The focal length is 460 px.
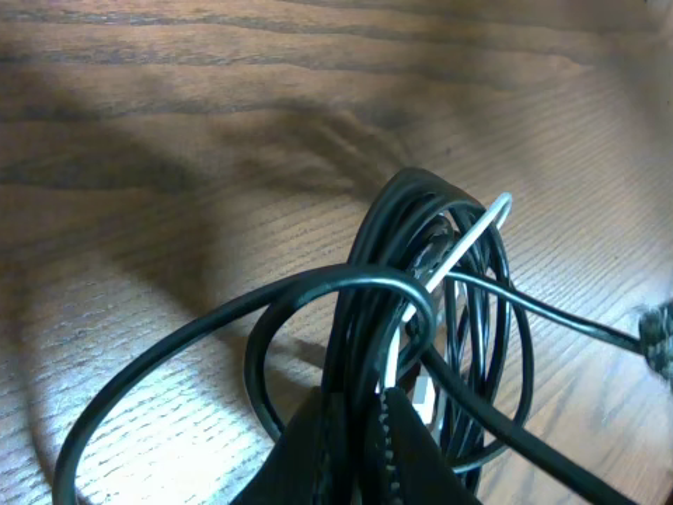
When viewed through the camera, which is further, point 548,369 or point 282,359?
point 548,369

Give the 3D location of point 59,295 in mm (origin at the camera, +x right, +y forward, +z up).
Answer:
(-72, 121, -11)

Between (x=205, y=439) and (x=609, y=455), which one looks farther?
(x=609, y=455)

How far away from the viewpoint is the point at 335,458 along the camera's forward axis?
0.249ft

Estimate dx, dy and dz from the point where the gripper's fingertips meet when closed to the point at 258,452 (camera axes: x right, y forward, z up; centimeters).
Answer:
(-3.0, 5.9, -3.4)

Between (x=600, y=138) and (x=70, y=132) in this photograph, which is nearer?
(x=70, y=132)

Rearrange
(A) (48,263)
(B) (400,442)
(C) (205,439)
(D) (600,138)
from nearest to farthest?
(B) (400,442), (A) (48,263), (C) (205,439), (D) (600,138)

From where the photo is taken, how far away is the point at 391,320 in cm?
9.1

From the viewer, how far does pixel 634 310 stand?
1.101 ft

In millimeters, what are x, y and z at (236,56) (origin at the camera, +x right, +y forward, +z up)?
(-32, 148, 63)

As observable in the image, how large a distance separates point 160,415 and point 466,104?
182 millimetres

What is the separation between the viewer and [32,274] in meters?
0.117

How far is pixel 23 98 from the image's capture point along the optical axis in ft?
0.380

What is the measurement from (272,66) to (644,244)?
1.079 feet

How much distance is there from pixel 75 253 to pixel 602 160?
0.312m

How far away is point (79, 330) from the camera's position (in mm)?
124

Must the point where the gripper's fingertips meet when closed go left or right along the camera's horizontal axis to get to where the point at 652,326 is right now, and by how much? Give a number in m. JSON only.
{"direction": "right", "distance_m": 0.081}

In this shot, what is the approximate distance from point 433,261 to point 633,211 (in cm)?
30.0

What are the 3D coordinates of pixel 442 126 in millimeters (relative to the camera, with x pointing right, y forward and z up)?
(48, 205, 57)

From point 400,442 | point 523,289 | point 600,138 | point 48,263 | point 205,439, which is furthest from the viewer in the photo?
point 600,138

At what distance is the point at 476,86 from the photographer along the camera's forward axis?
21.9 cm

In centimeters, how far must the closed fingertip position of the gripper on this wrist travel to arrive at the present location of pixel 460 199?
6.0

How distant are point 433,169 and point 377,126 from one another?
0.117 feet

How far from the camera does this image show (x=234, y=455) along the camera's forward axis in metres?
0.149

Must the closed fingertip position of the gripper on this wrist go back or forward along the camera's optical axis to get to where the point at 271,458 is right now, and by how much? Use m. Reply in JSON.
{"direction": "back", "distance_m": 0.029}

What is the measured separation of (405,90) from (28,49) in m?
0.131

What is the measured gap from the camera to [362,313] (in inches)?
3.66
